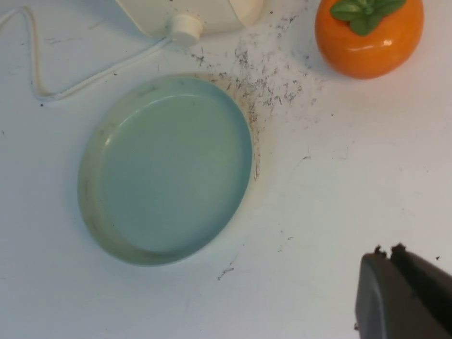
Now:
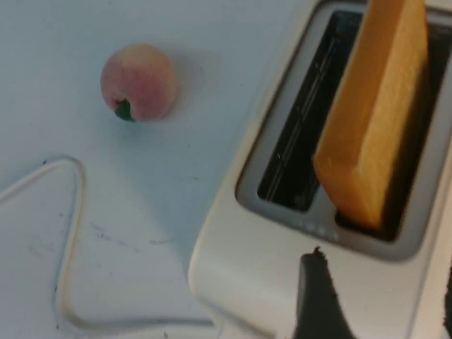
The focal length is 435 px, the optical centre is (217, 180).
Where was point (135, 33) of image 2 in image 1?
out of view
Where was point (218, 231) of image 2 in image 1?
out of view
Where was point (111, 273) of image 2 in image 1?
[67, 59]
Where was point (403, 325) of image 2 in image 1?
out of view
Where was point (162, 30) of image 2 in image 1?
out of view
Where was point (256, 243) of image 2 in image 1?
out of view
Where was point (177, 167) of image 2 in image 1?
out of view
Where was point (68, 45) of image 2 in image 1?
out of view
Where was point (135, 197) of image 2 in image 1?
[71, 7]
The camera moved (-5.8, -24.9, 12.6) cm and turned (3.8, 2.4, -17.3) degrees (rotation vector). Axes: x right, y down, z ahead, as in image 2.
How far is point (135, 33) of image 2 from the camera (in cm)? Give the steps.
Match in image 1: out of view, so can't triangulate
Depth ≈ 55.8 cm
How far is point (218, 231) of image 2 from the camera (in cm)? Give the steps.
Match in image 1: out of view, so can't triangulate
Depth ≈ 22.3 cm
